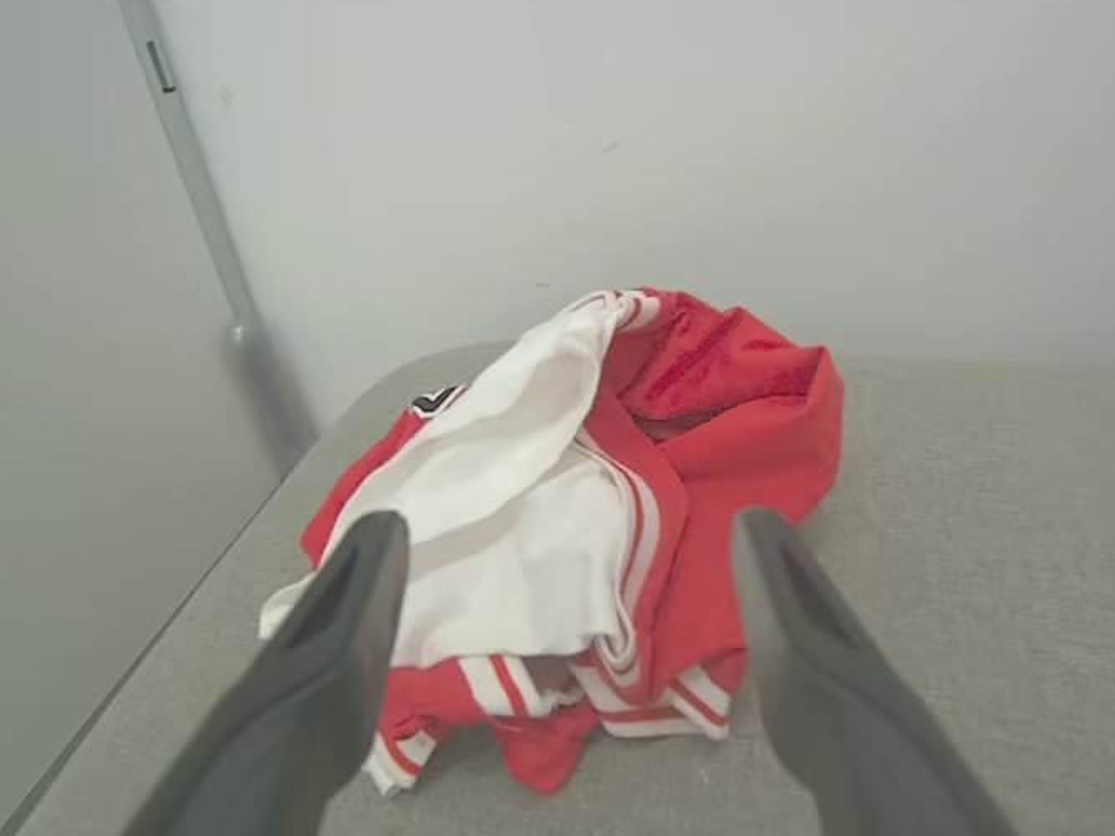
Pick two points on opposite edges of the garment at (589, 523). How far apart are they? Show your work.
True size ≈ 12.9 cm
Endpoints: (532, 330), (653, 737)
Size in the image = sqrt((653 - 532)^2 + (737 - 330)^2) = 425 px
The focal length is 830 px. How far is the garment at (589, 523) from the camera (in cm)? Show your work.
Depth = focal length * true size / size in the image = 830 * 12.9 / 425 = 25.2 cm
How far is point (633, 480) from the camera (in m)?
0.246
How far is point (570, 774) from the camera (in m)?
0.242
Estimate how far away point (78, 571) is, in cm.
59.3
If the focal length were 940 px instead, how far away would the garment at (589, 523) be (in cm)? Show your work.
Depth = focal length * true size / size in the image = 940 * 12.9 / 425 = 28.5 cm
